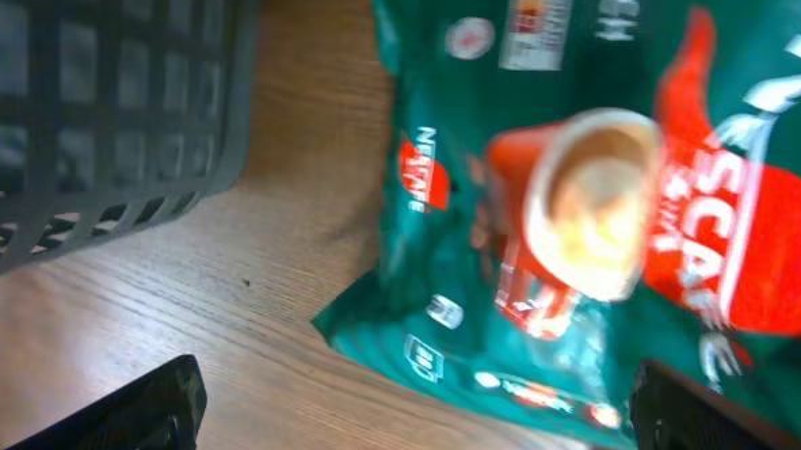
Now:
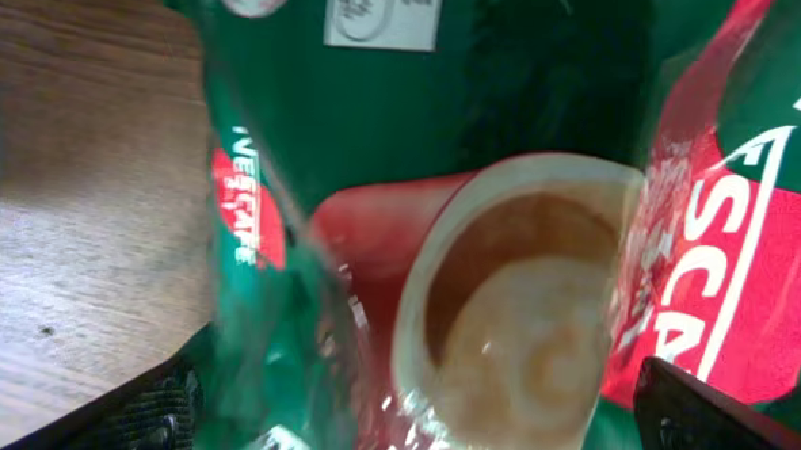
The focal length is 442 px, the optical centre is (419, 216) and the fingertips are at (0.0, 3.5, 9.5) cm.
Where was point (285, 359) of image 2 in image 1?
[445, 258]
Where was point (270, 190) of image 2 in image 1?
[440, 163]
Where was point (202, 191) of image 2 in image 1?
[370, 186]
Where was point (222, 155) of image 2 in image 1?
[408, 144]
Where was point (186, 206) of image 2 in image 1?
[356, 196]
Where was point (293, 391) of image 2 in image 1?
[451, 275]
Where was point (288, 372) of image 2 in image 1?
[447, 265]
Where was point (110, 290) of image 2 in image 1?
[294, 254]
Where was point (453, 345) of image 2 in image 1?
[560, 207]
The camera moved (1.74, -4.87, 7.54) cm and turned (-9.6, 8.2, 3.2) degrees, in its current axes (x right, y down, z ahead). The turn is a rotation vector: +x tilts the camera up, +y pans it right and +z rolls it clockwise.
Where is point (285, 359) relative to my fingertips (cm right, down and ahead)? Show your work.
In image 1: (445, 258)
Lens distortion: small
With the camera's turn undone = (445, 258) rotated by (9.6, -8.2, -3.2) degrees = (382, 184)
Parallax in y = 184 − 359 = -175 px
Pixels from centre = 184 − 216 = -32 px
Depth = (focal length × move down − pixels from centre × move ahead) / parallax = (442 × (-4.87) − (-32) × 7.54) / (-175) = (-2152.54 − (-241.28)) / (-175) = -1911.26 / (-175) = 10.9 cm
Right of the camera = (x − centre x) × depth / focal length = (285 − 419) × 10.9 / 442 = -3.3 cm
Down from the camera = (y − centre y) × depth / focal length = (359 − 216) × 10.9 / 442 = 3.5 cm
From the fingertips = (right, down, depth) − fingertips = (-3.3, 3.5, 10.9) − (0.0, 3.5, 9.5) = (-3.3, 0.0, 1.4) cm
Between the fingers? maybe
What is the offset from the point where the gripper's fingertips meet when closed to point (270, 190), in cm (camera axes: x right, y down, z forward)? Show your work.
In image 1: (440, 163)
Lens distortion: small
With the camera's turn undone = (440, 163) rotated by (9.6, -8.2, -3.2) degrees = (371, 86)
Parallax in y = 86 − 190 = -104 px
Pixels from centre = 86 − 216 = -130 px
Depth = (focal length × move down − pixels from centre × move ahead) / parallax = (442 × (-4.87) − (-130) × 7.54) / (-104) = (-2152.54 − (-980.2)) / (-104) = -1172.34 / (-104) = 11.3 cm
Right of the camera = (x − centre x) × depth / focal length = (270 − 419) × 11.3 / 442 = -3.8 cm
Down from the camera = (y − centre y) × depth / focal length = (190 − 216) × 11.3 / 442 = -0.7 cm
From the fingertips = (right, down, depth) − fingertips = (-3.8, -0.7, 11.3) − (0.0, 3.5, 9.5) = (-3.8, -4.2, 1.8) cm
Between the fingers? no
